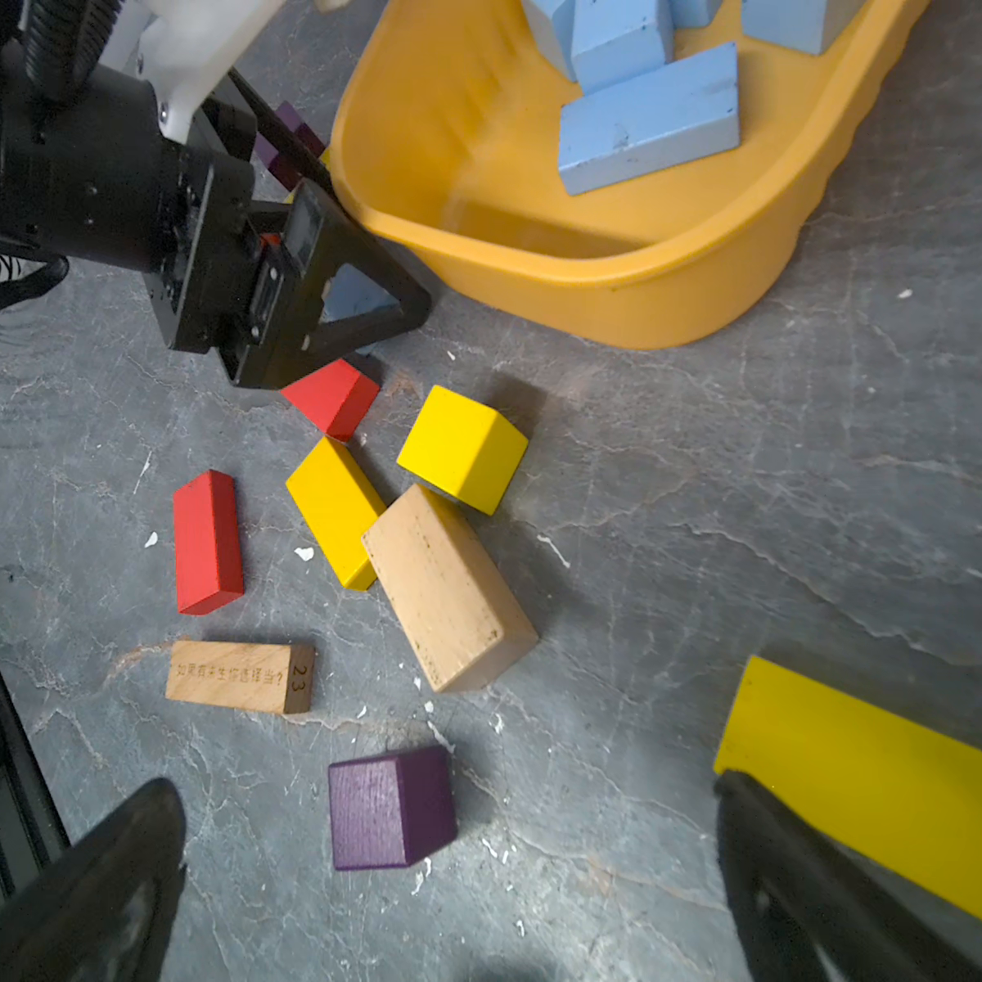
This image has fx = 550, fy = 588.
I need to move sideways to line up with the yellow block at pixel (x=925, y=803), and the move is 104 mm to the right.
The fingertips would draw level with the light-blue block at pixel (x=657, y=120) after a forward move of 161 mm.
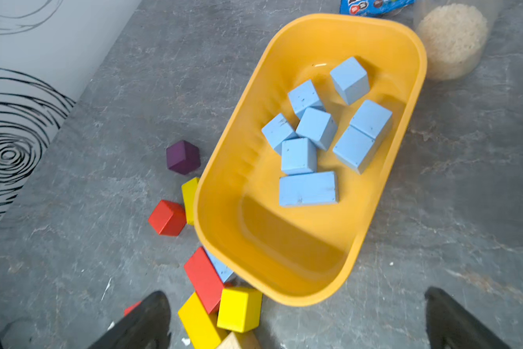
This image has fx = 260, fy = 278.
I need to move sideways to line up with the light-blue block at pixel (x=305, y=189), and the move is 8 mm to the right.
The fingertips would draw level with the light-blue block at pixel (x=305, y=189) after a forward move of 164 mm.
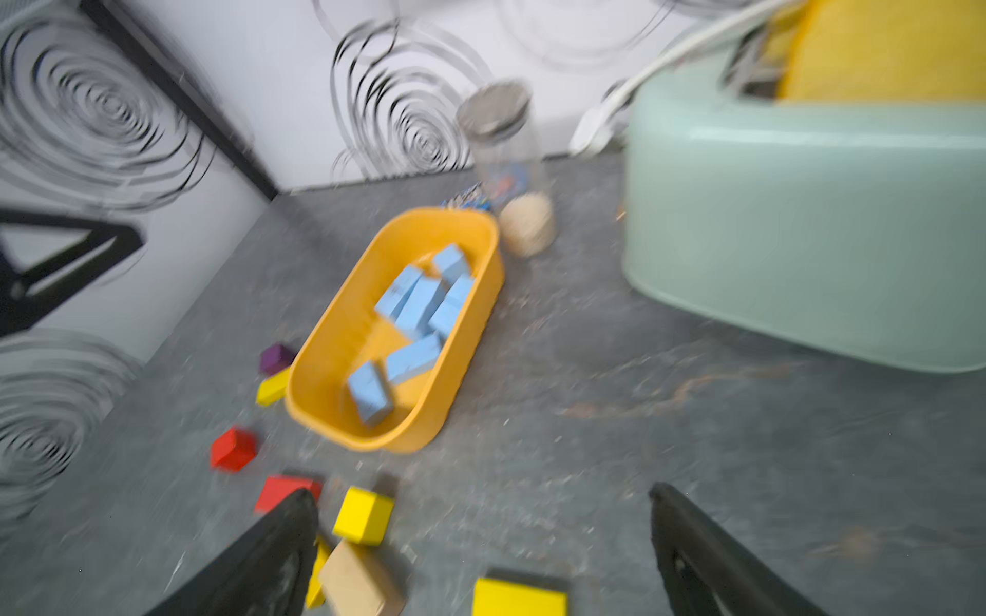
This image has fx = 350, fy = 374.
I need to move sideways to line up with the light-blue block at pixel (x=426, y=298), and the move is 63 mm to the left.
The fingertips would draw level with the yellow block at pixel (x=491, y=589) after a forward move of 65 mm.
